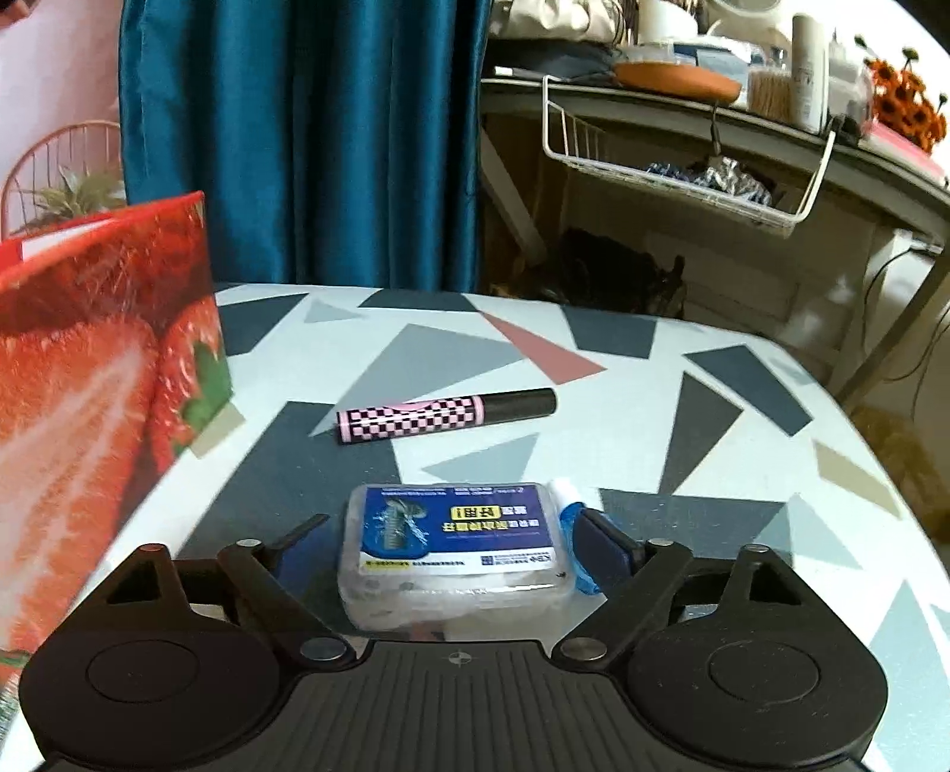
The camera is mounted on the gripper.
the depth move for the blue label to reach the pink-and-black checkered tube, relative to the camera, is farther
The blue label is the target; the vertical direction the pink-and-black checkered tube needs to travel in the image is down.
